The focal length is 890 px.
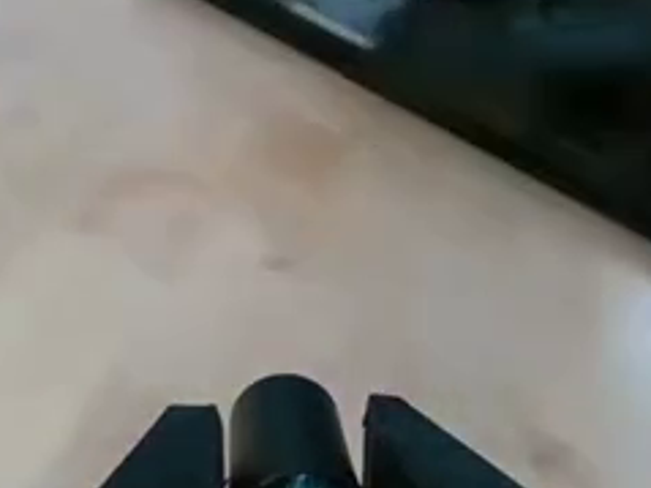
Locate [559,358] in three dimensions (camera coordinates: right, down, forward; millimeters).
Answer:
(102, 51, 404)

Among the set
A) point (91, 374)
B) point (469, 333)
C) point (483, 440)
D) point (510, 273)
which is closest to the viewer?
point (91, 374)

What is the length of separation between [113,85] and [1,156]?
3.34 inches

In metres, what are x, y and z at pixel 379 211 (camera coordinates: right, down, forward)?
(0.024, -0.015, 0.425)

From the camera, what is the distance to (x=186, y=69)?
0.44 m

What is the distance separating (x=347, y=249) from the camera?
39.1cm

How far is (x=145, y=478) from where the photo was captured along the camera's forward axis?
7.8 cm

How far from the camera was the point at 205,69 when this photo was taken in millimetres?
449

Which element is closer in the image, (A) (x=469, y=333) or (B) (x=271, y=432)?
(B) (x=271, y=432)

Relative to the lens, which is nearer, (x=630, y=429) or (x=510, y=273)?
(x=630, y=429)

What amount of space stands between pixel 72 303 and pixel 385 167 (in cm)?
20.9

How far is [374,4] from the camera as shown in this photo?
0.55m

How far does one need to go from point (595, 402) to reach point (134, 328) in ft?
0.68

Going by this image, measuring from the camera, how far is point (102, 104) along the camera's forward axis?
1.268ft

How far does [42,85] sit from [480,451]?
0.776 ft

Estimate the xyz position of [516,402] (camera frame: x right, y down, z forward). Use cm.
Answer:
(7.6, 6.4, 36.7)

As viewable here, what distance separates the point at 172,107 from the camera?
16.17 inches

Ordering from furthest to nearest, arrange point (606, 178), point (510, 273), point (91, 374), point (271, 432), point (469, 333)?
point (606, 178), point (510, 273), point (469, 333), point (91, 374), point (271, 432)

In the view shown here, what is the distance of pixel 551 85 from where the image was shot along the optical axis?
0.680ft

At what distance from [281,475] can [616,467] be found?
313 millimetres

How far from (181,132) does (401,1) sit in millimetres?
222

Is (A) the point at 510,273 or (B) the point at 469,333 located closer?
(B) the point at 469,333

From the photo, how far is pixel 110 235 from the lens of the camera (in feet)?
1.08
